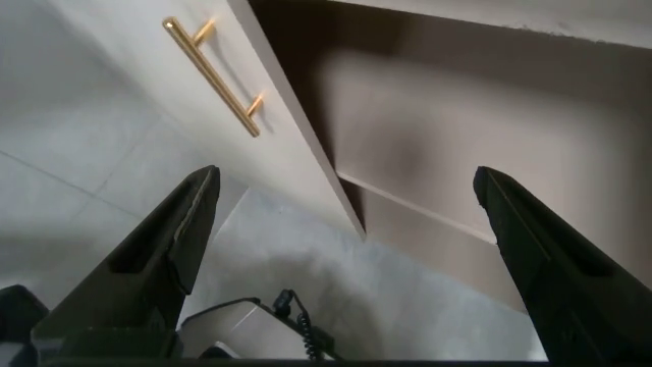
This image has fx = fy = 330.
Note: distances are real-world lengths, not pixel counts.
- How far do you reckon pixel (x=394, y=306) is from pixel (x=366, y=201)?
- 251 mm
- Tell me the distance between pixel (x=616, y=187) and pixel (x=610, y=20).
- 363 mm
- please estimate depth for pixel (x=99, y=253)
- 713 mm
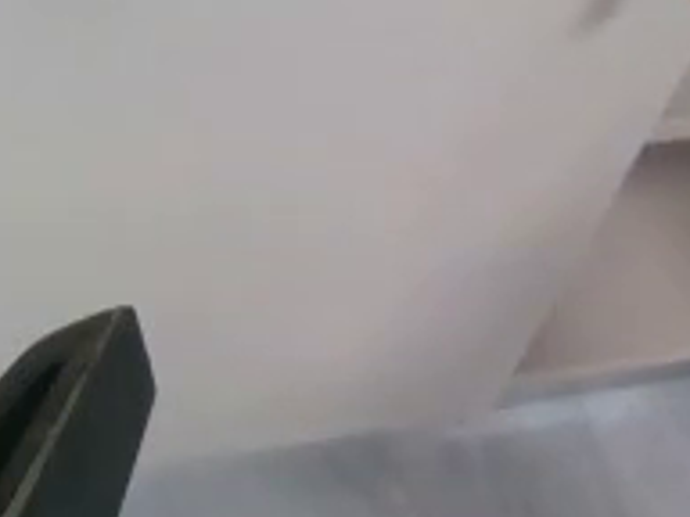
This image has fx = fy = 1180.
- How far do you reckon pixel (x=336, y=299) is from pixel (x=616, y=464)?
- 418 mm
- Tell me the distance between pixel (x=321, y=432) and pixel (x=310, y=127).
- 346 mm
- please estimate depth for pixel (x=292, y=346)
- 648 mm
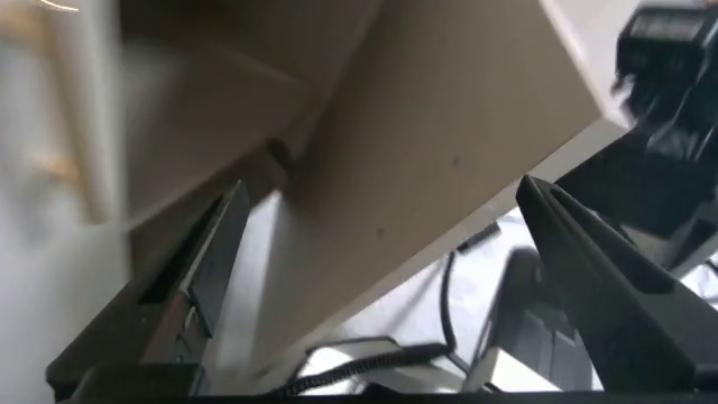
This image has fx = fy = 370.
- How far do you reckon pixel (x=316, y=70) is from pixel (x=339, y=48)?
- 58 mm
- Tell me the distance between pixel (x=180, y=77) and pixel (x=182, y=88).
- 19 mm
- please estimate depth for pixel (x=56, y=83)
- 159 mm
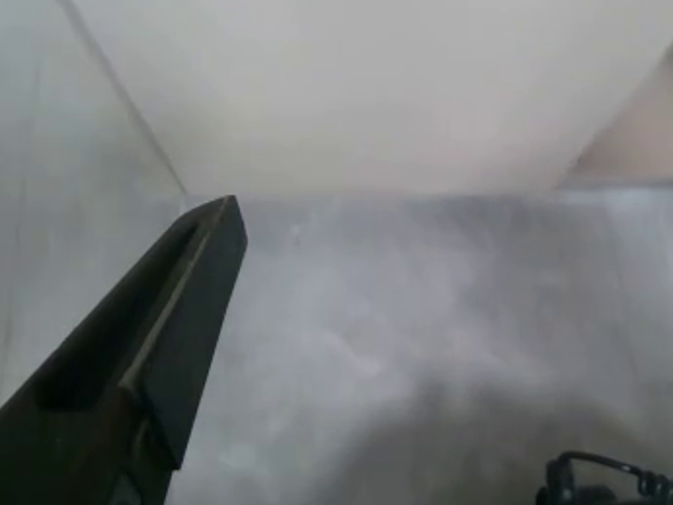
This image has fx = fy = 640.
- How far do you reckon pixel (x=350, y=271) is from pixel (x=237, y=367)?
- 170 mm
- Tell me the distance between pixel (x=646, y=207) and pixel (x=406, y=365).
- 392 mm
- please estimate depth for pixel (x=237, y=367)
- 751 mm
